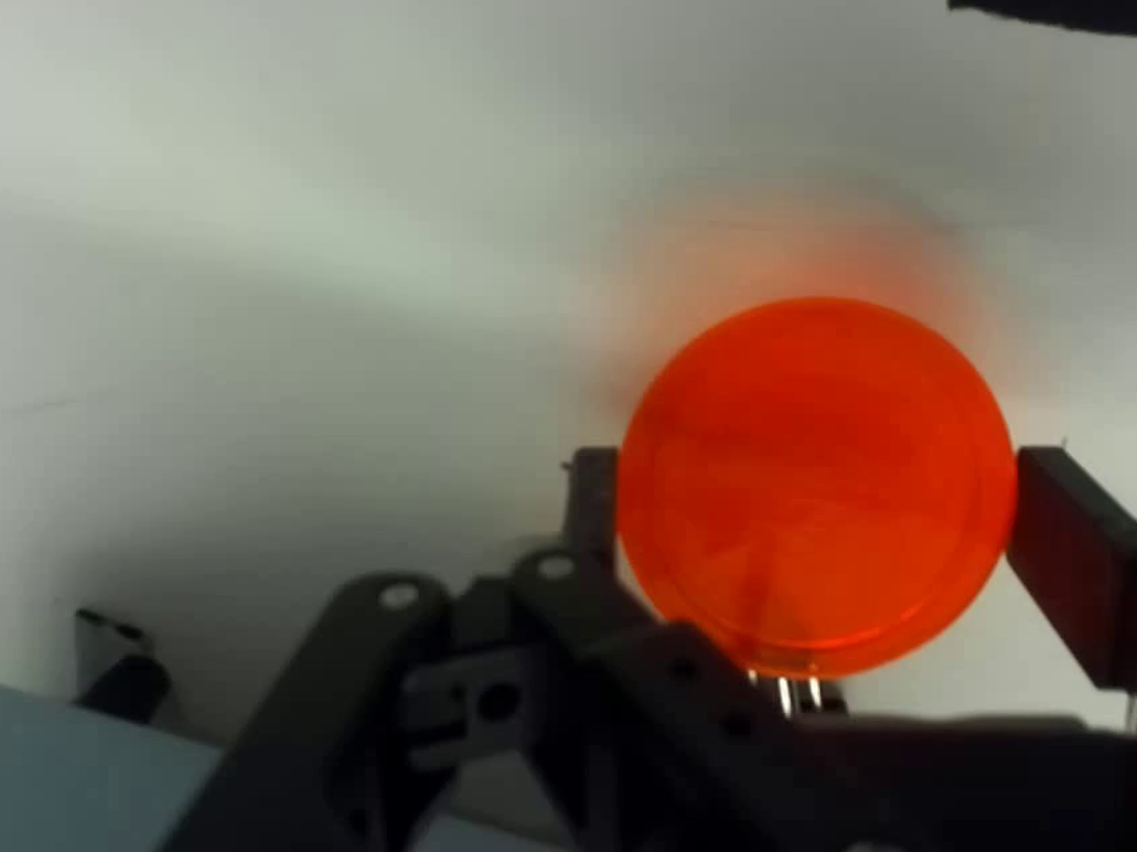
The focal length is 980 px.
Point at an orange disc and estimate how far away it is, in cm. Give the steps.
Position in the image: (816, 479)
Edges: (661, 369), (971, 603)
Apparent size = √((971 − 661)² + (603 − 369)²) = 388 px
Actual size ≈ 6.3 cm
Distance from the camera = focal length × actual size / apparent size = 980 × 6.3 / 388 = 15.9 cm
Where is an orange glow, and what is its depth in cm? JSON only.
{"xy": [809, 240], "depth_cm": 18.2}
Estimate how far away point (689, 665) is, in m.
0.096
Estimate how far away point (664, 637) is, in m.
0.100
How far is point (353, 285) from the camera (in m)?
0.194
